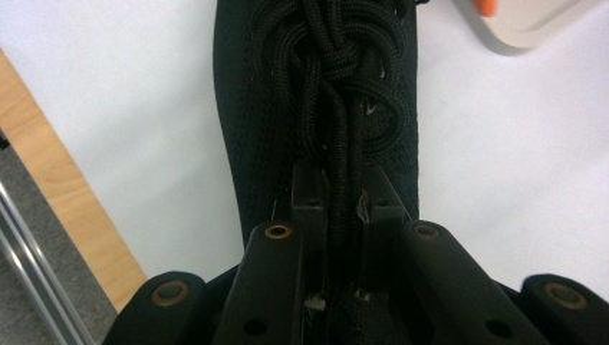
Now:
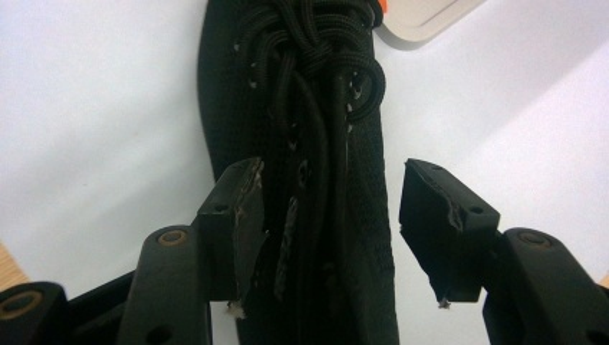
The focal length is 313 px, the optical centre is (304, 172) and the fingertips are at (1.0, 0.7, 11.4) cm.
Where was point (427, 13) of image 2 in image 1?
[537, 16]
